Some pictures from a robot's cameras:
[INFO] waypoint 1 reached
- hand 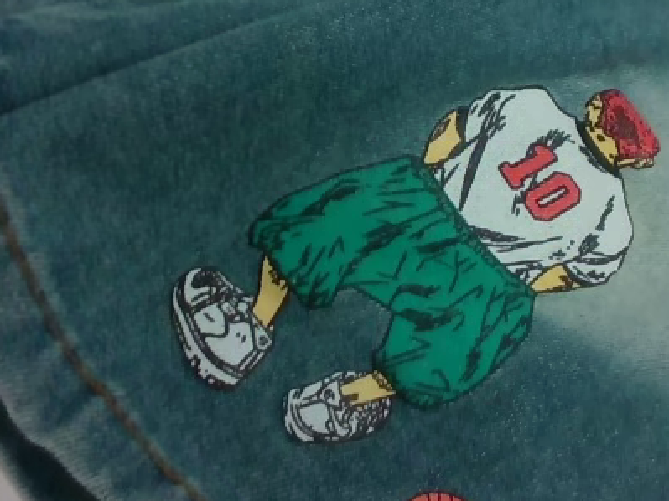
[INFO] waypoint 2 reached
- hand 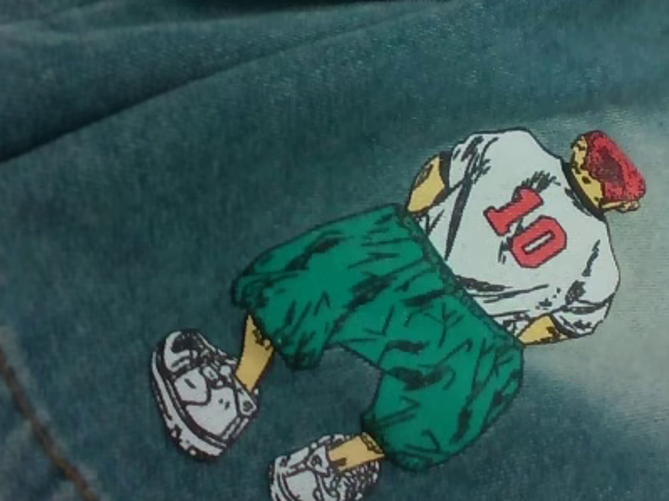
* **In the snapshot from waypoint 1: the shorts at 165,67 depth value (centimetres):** 20
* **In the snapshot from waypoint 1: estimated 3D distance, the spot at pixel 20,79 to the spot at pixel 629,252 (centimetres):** 16
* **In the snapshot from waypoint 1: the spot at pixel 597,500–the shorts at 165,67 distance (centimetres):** 13
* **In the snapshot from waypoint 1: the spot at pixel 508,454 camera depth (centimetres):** 22
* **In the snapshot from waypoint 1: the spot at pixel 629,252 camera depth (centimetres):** 27
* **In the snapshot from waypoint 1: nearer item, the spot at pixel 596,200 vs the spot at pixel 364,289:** spot at pixel 364,289
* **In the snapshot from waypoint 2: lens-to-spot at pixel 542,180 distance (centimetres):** 27
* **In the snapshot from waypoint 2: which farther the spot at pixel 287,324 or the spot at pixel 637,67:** spot at pixel 637,67
